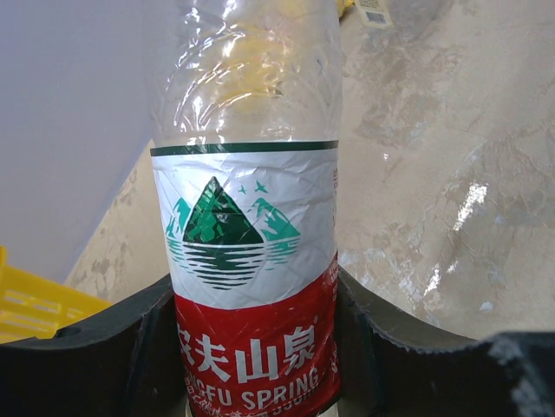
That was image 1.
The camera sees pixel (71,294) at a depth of 294 millimetres.
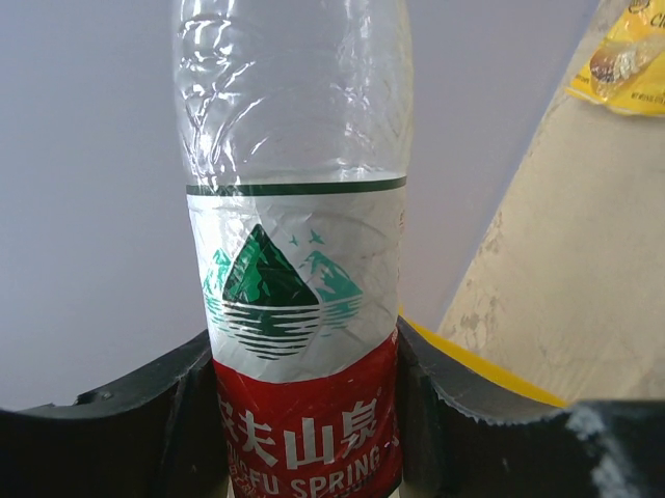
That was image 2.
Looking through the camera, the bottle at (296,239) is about 82 millimetres away.
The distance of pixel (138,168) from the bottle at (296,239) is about 552 millimetres.
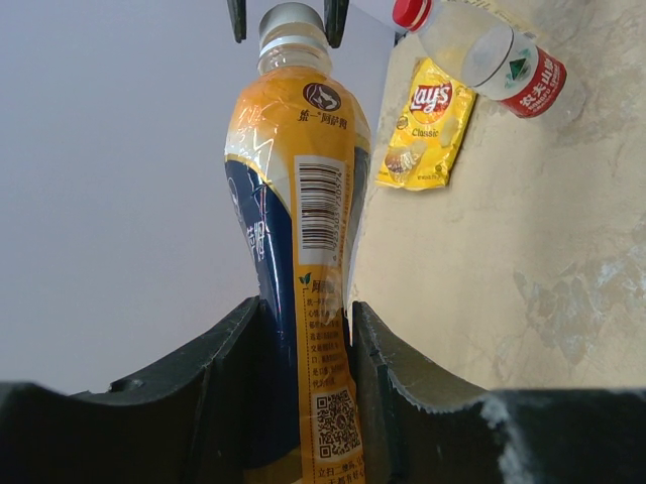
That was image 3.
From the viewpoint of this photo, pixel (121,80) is 605 millimetres away.
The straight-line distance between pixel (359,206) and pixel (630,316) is 317 millimetres.
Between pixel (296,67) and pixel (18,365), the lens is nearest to pixel (296,67).
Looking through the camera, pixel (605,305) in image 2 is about 404 millimetres away.
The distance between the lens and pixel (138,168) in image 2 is 552 millimetres.
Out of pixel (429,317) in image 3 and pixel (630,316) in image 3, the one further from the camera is pixel (429,317) in image 3.
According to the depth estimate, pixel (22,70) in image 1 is 482 millimetres from the camera.
